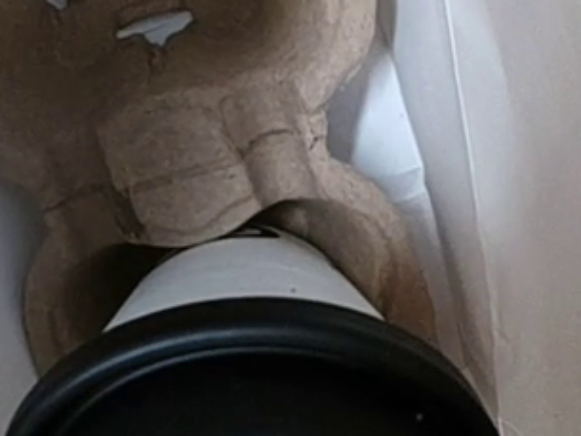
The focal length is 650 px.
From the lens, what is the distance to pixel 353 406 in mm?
80

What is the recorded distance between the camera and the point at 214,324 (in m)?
0.083

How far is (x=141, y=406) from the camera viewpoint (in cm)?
7.8

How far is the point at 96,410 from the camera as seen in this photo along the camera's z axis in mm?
80

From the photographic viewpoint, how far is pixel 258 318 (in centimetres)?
8.3

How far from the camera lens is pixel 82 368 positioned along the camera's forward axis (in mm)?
81

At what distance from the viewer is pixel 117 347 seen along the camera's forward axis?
0.082 metres

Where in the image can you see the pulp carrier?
(140, 0)

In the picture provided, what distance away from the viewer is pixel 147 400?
7.8 cm
